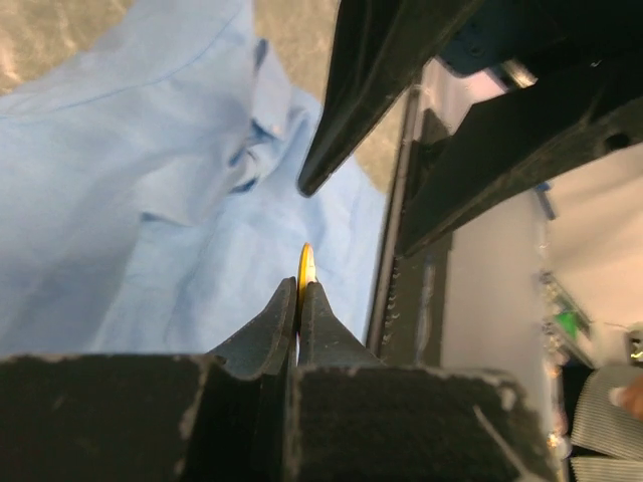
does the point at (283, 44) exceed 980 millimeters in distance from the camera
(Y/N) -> N.
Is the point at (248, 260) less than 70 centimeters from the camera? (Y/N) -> Y.
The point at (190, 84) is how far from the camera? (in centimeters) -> Estimated at 25.5 centimeters.
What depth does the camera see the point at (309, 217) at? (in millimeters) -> 378 millimeters from the camera.
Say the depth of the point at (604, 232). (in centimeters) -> 117.6 centimeters, roughly.
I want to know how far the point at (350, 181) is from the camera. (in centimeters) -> 44.7 centimeters, roughly.
